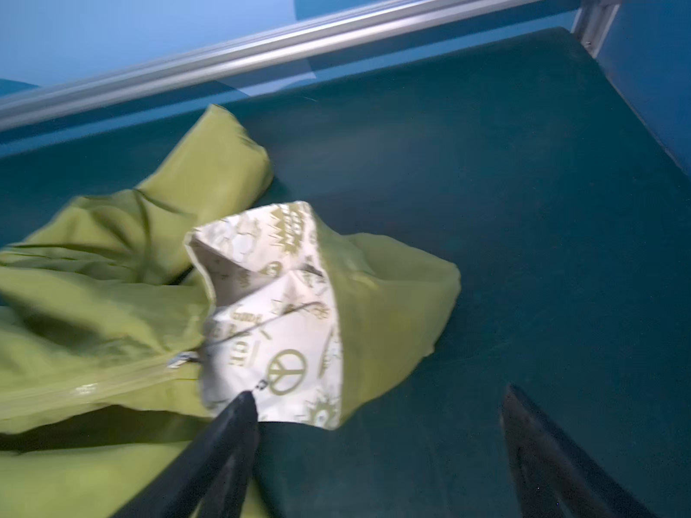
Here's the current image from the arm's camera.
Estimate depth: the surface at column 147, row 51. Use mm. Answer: About 427 millimetres.
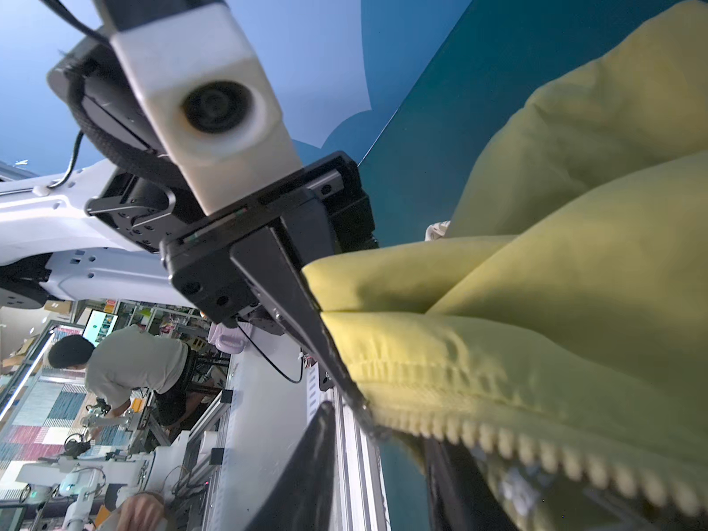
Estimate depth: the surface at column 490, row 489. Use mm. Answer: About 62 millimetres.
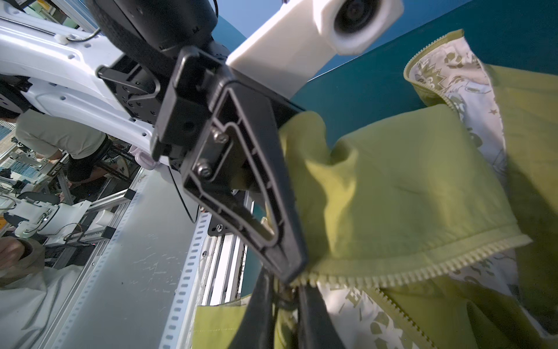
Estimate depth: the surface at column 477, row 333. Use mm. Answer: About 141 millimetres.
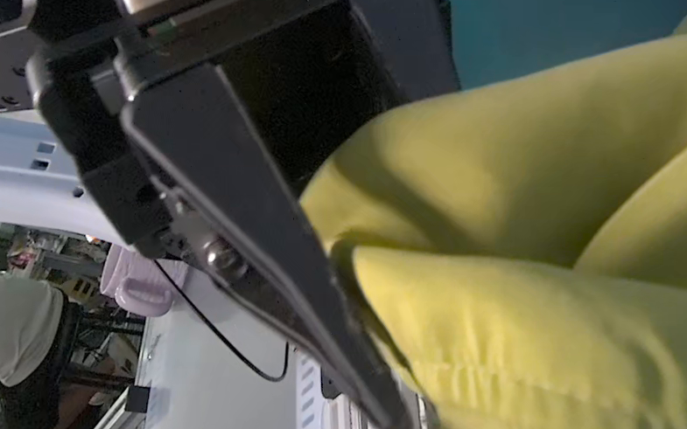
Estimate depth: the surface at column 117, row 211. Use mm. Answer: About 149 millimetres.
